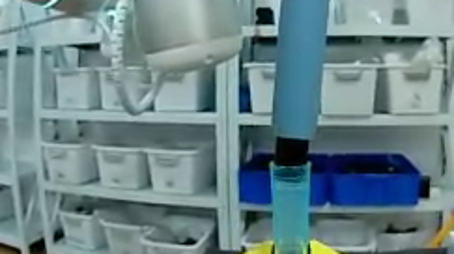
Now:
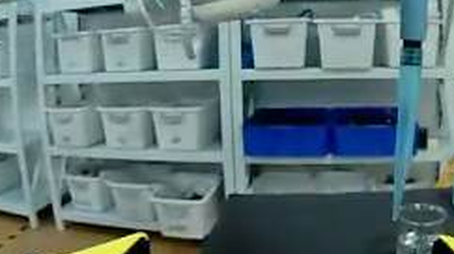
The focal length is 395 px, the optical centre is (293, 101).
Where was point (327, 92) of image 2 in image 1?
[327, 138]
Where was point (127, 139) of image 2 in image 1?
[122, 179]
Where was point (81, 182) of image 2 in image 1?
[74, 219]
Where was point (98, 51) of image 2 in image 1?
[95, 88]
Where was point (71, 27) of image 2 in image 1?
[71, 62]
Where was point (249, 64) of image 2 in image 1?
[246, 108]
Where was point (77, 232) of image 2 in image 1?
out of view
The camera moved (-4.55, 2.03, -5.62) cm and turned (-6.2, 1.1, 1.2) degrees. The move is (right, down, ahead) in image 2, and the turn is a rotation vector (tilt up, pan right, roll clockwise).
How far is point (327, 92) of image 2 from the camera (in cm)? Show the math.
Same point in image 1: (327, 138)
Lens distortion: small
Corrected for the turn = (327, 138) rotated by (6.2, -1.1, -1.2) degrees = (320, 94)
Parallax in x = 320 − 327 = -7 px, too small to triangulate
Depth ≈ 243.6 cm
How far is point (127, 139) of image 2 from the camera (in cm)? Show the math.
Same point in image 1: (122, 179)
Lens distortion: too large to triangulate
Depth ≈ 201.0 cm
